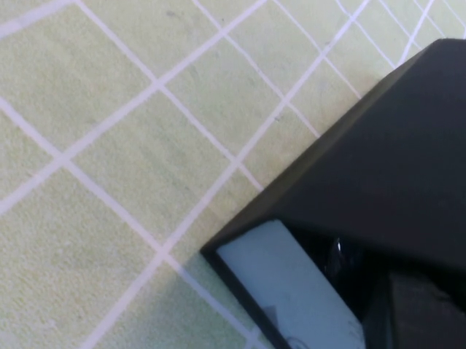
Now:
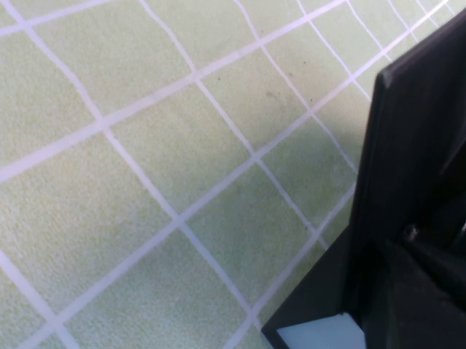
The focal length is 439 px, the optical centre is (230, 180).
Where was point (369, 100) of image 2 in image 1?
[291, 19]
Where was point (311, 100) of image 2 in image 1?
[223, 19]
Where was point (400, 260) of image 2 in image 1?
on the gripper
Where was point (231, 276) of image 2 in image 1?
[134, 214]
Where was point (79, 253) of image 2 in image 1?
out of view
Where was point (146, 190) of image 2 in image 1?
[16, 127]
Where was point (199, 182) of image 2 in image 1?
[86, 114]
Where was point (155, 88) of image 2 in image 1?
[22, 12]
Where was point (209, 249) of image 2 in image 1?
[104, 187]
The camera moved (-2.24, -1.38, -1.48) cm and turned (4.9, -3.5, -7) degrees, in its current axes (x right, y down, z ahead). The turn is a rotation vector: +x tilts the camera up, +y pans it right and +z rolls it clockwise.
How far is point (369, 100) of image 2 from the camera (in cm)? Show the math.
Same point in image 1: (291, 19)
Lens distortion: small
With the camera's turn undone = (291, 19) rotated by (-4.9, 3.5, 7) degrees = (333, 69)
Disparity in x = 333 - 369 = -36 px
Pixels from centre = 333 - 230 = 103 px
Depth = (focal length × move right - pixels from centre × move ahead) / disparity = (439 × (-2.24) - 103 × (-1.48)) / (-36) = (-983.36 - (-152.44)) / (-36) = -830.92 / (-36) = 23.1 cm
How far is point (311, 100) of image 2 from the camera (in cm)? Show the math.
Same point in image 1: (223, 19)
Lens distortion: small
With the camera's turn undone = (223, 19) rotated by (-4.9, 3.5, 7) degrees = (267, 62)
Disparity in x = 267 - 311 = -44 px
Pixels from centre = 267 - 230 = 37 px
Depth = (focal length × move right - pixels from centre × move ahead) / disparity = (439 × (-2.24) - 37 × (-1.48)) / (-44) = (-983.36 - (-54.76)) / (-44) = -928.6 / (-44) = 21.1 cm
